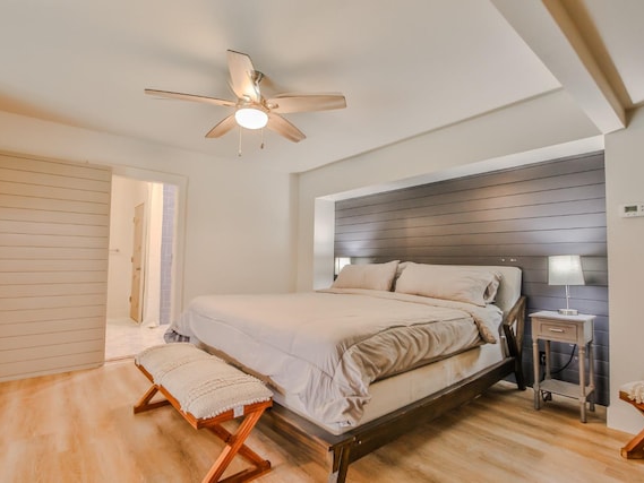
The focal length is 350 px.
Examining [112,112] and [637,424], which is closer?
[637,424]

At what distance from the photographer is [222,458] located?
166 centimetres

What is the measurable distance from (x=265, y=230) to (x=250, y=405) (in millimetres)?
3363

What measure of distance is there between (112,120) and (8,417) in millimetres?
2517

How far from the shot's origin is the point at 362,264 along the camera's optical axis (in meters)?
4.55

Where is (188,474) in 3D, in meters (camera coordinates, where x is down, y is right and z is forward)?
(1.17, -0.67, 1.75)

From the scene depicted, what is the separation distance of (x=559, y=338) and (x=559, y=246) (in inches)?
32.6

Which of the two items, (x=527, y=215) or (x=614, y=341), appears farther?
(x=527, y=215)

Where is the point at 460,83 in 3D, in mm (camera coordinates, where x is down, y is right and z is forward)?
(-1127, 984, 2455)

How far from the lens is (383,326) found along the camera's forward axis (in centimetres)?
193

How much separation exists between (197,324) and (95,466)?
3.80ft

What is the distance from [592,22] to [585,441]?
92.3 inches

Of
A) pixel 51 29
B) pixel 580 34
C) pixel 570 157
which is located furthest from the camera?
pixel 570 157

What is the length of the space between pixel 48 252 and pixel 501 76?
4100mm

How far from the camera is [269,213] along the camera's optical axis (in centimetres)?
496

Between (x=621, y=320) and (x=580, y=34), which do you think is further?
(x=621, y=320)

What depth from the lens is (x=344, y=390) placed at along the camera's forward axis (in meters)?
1.59

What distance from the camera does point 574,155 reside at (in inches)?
111

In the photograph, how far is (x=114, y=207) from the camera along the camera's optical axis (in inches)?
252

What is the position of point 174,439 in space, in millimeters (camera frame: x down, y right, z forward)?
(1190, -883, 2088)

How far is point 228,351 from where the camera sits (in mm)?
2385

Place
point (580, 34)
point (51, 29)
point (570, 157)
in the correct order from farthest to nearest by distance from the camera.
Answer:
1. point (570, 157)
2. point (51, 29)
3. point (580, 34)

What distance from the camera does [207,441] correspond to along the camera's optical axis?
2.06 m
